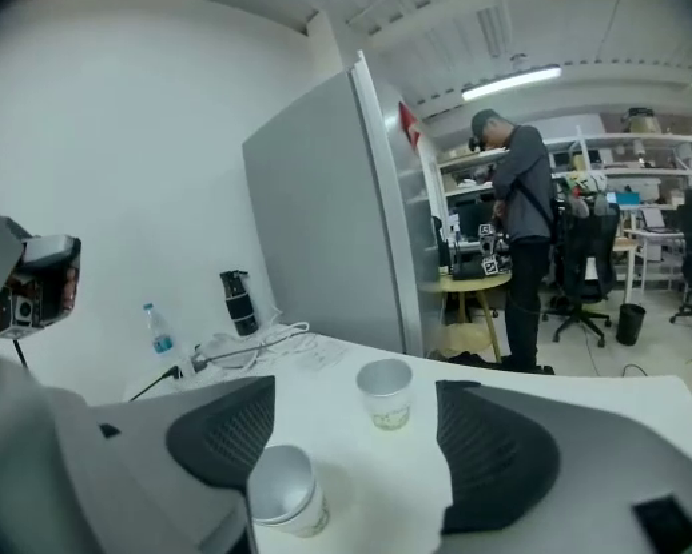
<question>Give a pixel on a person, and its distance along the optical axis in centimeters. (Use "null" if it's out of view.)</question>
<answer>519,199, 80.7 centimetres</answer>
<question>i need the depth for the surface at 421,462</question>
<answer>About 18.0 centimetres</answer>
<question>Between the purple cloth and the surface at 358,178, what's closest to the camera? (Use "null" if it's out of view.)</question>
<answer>null</answer>
